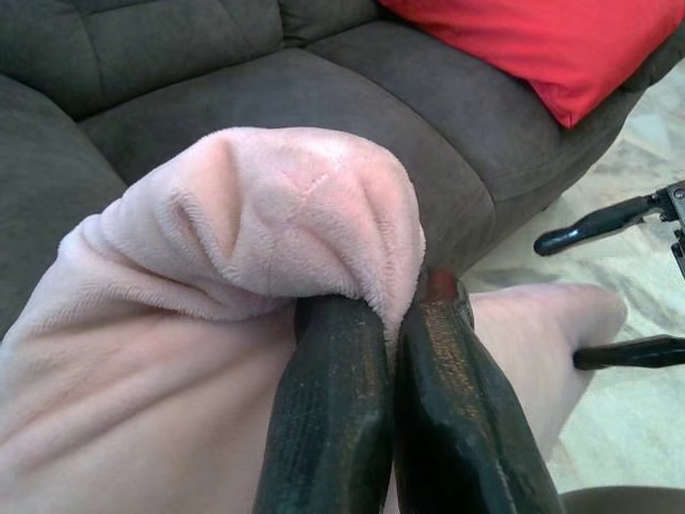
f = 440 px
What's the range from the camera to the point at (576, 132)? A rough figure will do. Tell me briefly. 83 cm from the camera.
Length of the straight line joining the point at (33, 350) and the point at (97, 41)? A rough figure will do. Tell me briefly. It comes to 70 cm.
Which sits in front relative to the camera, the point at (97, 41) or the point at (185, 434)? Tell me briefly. The point at (185, 434), I think.
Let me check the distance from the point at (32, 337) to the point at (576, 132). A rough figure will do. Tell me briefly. The distance is about 94 cm.
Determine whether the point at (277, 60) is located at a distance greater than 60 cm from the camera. yes
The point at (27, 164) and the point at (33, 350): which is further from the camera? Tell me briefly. The more distant is the point at (27, 164).
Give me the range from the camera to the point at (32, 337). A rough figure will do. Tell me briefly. I'd estimate 9 cm.
